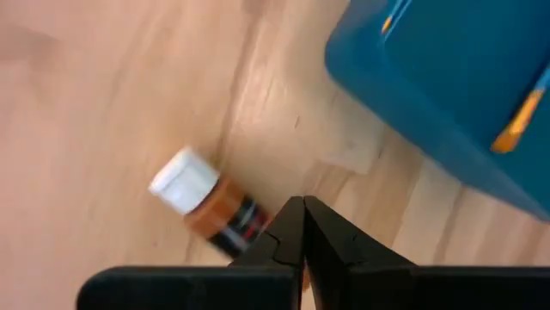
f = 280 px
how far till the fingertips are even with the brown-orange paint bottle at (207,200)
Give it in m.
0.025 metres from the fingertips.
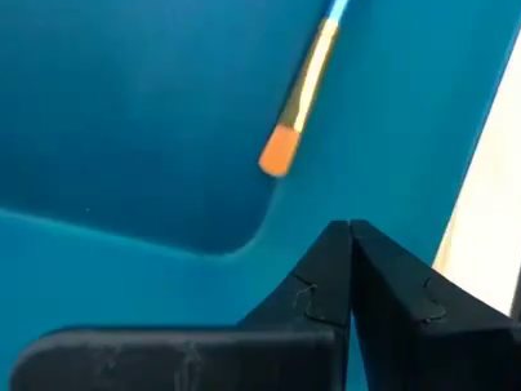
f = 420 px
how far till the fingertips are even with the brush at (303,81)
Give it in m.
0.046 metres from the fingertips.
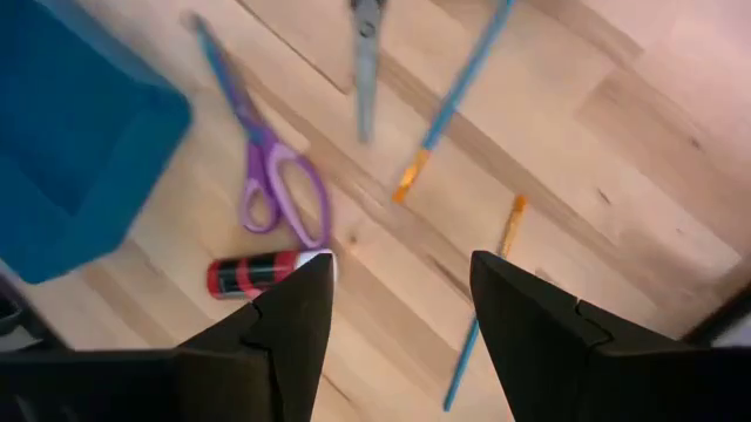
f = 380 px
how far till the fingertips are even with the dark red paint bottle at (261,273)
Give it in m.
0.151 metres from the fingertips.
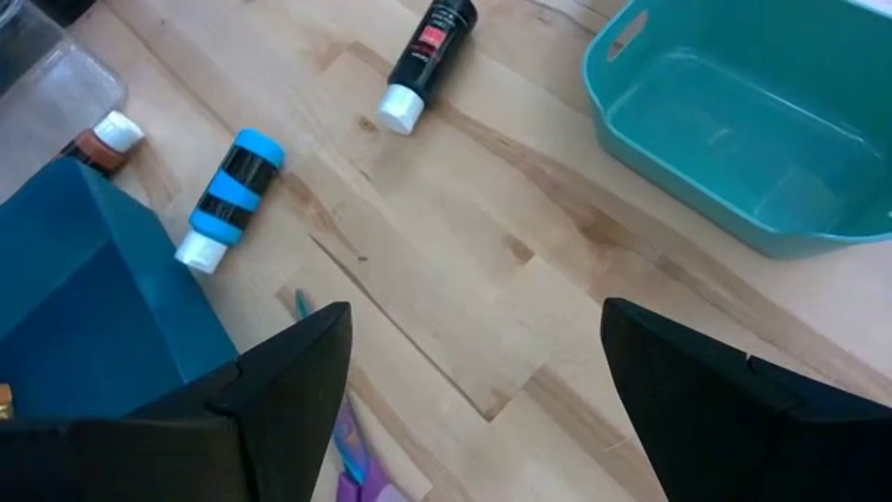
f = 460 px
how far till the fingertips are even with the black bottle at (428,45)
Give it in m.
0.227 metres from the fingertips.
